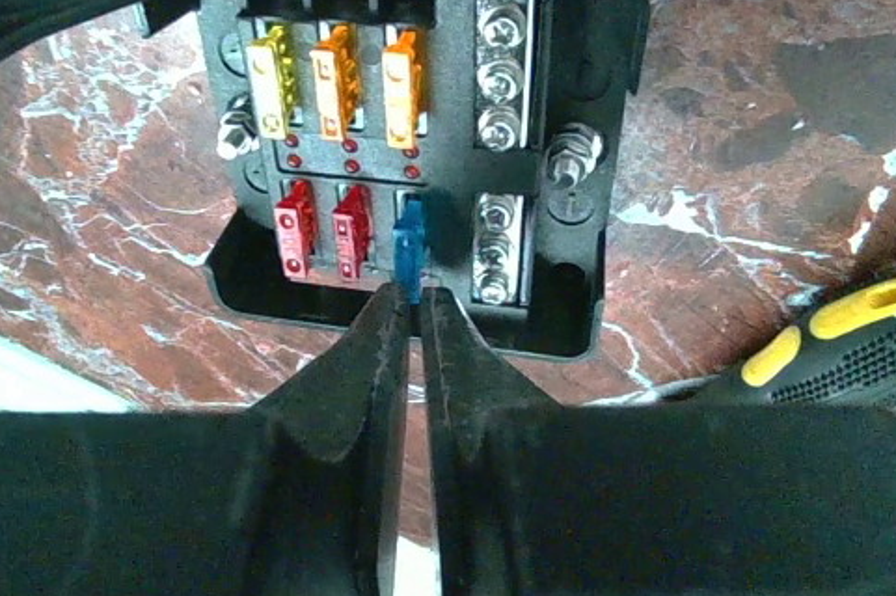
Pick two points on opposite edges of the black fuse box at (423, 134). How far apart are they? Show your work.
Actual span ~ 8.2 cm
Edge pixels: (219, 129), (619, 139)
Span in the image = sqrt((619 - 219)**2 + (139 - 129)**2) = 400 px
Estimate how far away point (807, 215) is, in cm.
16.0
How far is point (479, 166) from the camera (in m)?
0.141
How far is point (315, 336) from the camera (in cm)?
21.9
